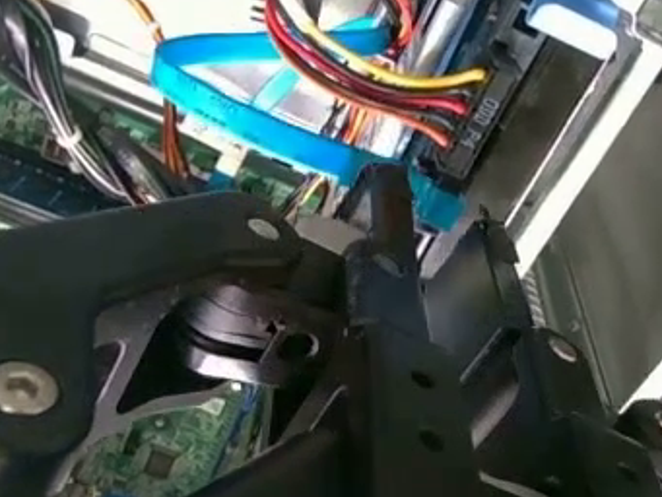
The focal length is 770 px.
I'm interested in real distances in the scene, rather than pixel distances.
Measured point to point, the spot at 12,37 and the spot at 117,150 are 1.9 in apart.
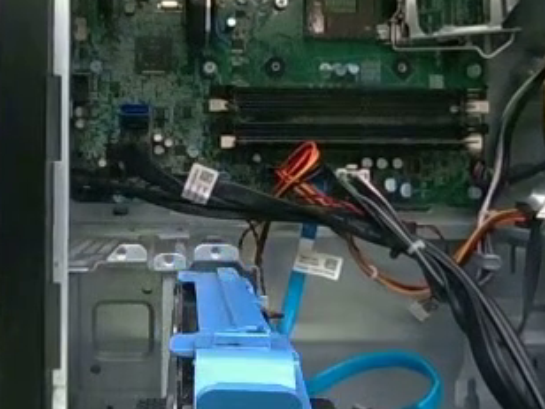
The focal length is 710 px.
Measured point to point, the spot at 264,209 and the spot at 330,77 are 4.4 in apart.
